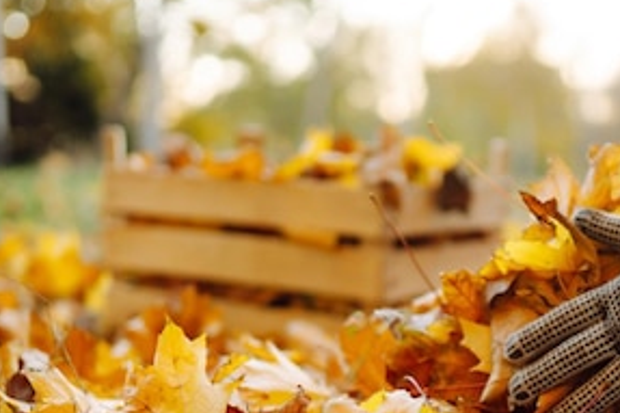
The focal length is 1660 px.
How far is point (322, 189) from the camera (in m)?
1.95
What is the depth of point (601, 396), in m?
1.18
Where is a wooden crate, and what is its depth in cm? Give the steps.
Pixel: (284, 243)
Edge pixels: (102, 238), (495, 243)
Size in pixels = √((495 − 102)² + (243 − 238)²) = 393 px
True size ≈ 48.5 cm
Depth = focal length × true size / size in pixels = 1660 × 48.5 / 393 = 204.9 cm
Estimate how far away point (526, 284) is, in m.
1.26
